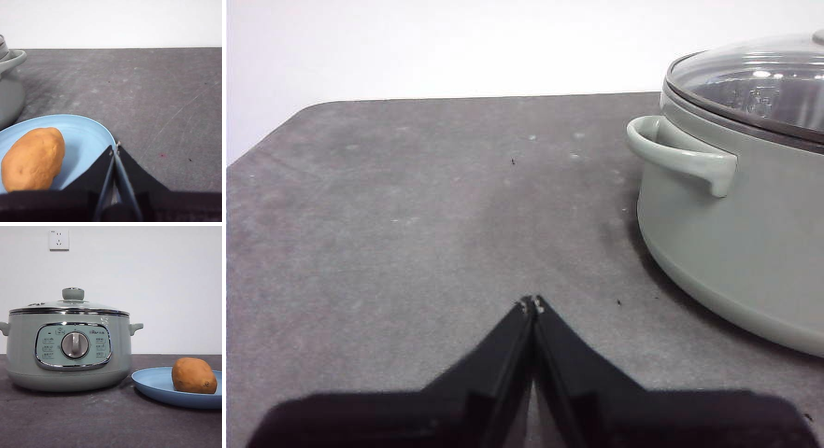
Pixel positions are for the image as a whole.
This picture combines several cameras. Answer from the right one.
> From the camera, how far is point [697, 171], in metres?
0.225 metres
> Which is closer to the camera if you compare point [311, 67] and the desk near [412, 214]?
the desk near [412, 214]
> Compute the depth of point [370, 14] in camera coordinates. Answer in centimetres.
67.6 centimetres
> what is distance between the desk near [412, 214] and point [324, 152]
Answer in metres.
0.220 metres
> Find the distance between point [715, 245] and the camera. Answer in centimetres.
24.7 centimetres
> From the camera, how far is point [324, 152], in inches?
21.6 inches
